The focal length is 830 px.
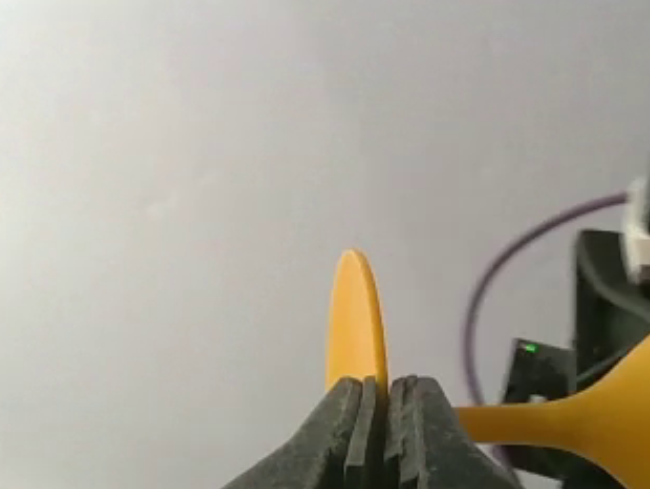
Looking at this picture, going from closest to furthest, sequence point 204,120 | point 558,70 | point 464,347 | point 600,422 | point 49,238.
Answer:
point 600,422, point 558,70, point 464,347, point 204,120, point 49,238

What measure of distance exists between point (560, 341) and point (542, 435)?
636 mm

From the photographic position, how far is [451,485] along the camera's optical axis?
87mm

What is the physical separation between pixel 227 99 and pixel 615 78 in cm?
37.6

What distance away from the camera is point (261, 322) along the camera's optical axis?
2.845 feet

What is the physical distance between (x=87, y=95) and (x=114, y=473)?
0.410 m

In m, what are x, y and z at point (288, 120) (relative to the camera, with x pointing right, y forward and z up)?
(-0.034, 0.832, 0.121)

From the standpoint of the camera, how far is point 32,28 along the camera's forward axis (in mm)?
896

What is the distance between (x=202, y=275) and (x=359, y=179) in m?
0.197

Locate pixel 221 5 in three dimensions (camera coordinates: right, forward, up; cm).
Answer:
(-9.9, 83.6, 23.1)

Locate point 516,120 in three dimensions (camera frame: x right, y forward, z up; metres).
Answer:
(0.180, 0.768, 0.116)

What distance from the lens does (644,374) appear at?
17.4cm

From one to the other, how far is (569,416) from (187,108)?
2.402 feet

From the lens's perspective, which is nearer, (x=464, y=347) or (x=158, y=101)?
(x=464, y=347)

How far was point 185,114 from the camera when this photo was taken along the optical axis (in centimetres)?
86.1

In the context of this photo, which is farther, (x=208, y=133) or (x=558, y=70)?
(x=208, y=133)

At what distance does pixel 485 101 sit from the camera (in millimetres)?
774

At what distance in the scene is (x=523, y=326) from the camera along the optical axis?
788mm

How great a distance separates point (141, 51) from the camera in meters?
0.866

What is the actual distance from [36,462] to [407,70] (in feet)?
1.978

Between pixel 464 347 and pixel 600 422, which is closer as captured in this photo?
pixel 600 422

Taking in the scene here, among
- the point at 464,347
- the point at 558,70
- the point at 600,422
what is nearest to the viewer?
the point at 600,422

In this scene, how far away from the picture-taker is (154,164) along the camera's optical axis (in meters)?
0.878
